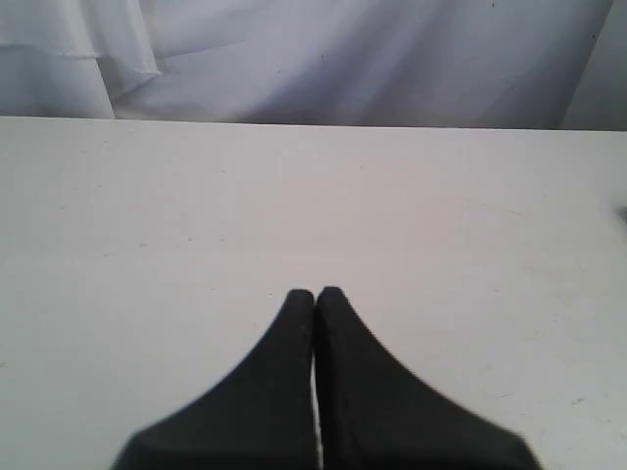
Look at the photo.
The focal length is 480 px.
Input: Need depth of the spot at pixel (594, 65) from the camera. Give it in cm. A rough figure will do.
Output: about 83 centimeters
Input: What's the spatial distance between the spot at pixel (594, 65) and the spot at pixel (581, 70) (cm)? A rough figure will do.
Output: about 2 centimeters
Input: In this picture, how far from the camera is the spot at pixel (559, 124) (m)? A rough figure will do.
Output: about 0.90 meters
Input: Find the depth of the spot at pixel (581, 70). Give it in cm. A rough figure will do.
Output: about 84 centimeters
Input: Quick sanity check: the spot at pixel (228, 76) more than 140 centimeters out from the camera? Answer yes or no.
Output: no
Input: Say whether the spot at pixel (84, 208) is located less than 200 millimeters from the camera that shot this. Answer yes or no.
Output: no
